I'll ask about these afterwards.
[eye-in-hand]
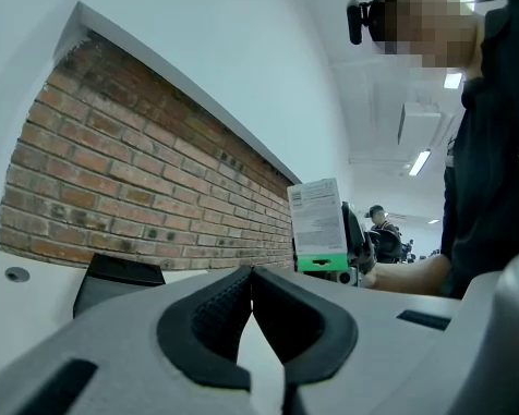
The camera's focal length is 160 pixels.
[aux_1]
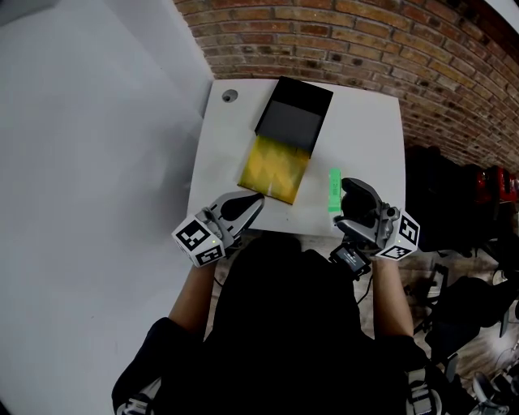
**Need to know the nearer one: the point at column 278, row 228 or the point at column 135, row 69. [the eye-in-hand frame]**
For the point at column 278, row 228 versus the point at column 135, row 69, closer to the camera is the point at column 135, row 69.

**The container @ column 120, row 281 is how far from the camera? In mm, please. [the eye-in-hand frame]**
In camera coordinates, the container @ column 120, row 281 has a depth of 315 mm.

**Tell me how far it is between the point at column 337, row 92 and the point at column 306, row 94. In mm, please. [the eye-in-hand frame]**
The Euclidean distance from the point at column 337, row 92 to the point at column 306, row 94 measures 1418 mm.

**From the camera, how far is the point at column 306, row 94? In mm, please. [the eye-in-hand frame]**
The point at column 306, row 94 has a depth from the camera of 1078 mm.

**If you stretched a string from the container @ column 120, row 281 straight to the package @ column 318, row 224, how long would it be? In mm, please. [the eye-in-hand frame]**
The distance of the container @ column 120, row 281 from the package @ column 318, row 224 is about 455 mm.

